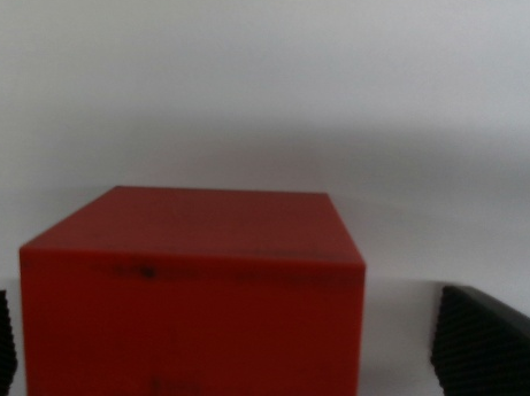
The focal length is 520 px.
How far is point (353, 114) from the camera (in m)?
0.12
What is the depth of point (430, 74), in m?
0.12
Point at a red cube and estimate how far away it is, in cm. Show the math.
Position in the image: (194, 285)
Endpoints: (22, 291), (362, 291)
Size in the image = 362 - 22 = 340 px
Physical size: about 5.5 cm
Depth = focal length * physical size / size in the image = 520 * 5.5 / 340 = 8.4 cm
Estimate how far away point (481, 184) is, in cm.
11.9
